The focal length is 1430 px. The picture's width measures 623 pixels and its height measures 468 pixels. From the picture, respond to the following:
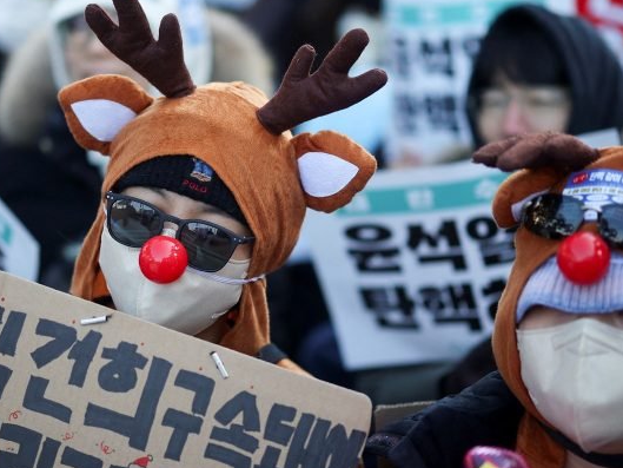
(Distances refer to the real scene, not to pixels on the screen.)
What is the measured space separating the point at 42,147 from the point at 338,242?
1.04 meters

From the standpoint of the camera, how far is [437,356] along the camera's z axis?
153 inches

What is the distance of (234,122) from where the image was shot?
8.75 feet

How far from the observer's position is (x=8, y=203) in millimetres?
4259

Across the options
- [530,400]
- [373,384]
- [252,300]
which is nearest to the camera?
[530,400]

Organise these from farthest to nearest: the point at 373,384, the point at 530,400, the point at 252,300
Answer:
1. the point at 373,384
2. the point at 252,300
3. the point at 530,400

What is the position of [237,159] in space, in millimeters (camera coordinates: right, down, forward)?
(-136, -136, 2616)

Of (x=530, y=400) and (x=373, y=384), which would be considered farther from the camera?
(x=373, y=384)

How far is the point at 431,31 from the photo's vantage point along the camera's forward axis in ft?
16.9

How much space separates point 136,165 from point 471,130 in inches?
66.8

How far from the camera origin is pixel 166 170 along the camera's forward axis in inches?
103

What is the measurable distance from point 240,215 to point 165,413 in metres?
0.40

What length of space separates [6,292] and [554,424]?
38.5 inches

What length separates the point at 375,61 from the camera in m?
6.49

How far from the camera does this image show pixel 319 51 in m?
6.39

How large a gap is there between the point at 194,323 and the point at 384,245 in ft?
3.99

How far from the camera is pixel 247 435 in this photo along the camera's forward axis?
8.16ft

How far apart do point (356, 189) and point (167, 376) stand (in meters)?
0.52

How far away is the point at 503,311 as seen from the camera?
2.39 metres

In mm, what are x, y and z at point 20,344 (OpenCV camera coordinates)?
(-516, 196, 2524)

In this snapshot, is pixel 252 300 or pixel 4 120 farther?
pixel 4 120

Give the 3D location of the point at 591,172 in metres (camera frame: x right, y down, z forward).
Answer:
(0.46, -0.10, 2.37)

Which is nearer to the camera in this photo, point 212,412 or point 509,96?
point 212,412
